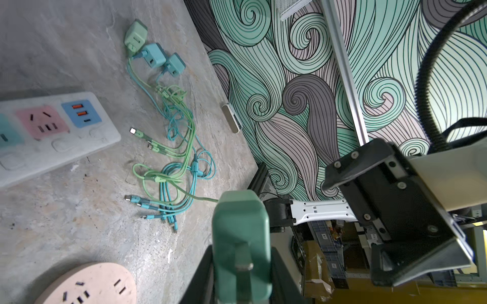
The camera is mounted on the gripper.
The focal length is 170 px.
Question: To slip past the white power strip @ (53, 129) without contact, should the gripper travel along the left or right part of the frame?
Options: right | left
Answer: right

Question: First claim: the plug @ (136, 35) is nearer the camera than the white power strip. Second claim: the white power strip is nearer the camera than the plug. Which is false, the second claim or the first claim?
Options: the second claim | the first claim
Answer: the first claim

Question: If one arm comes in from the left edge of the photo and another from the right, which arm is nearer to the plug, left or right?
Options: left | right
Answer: left

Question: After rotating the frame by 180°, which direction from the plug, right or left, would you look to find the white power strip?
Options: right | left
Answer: right

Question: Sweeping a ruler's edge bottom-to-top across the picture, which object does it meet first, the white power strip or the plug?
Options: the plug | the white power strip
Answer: the white power strip

